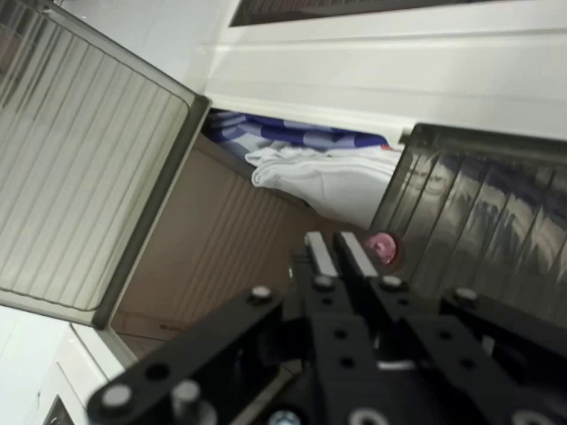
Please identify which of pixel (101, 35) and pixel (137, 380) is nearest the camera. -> Pixel (137, 380)
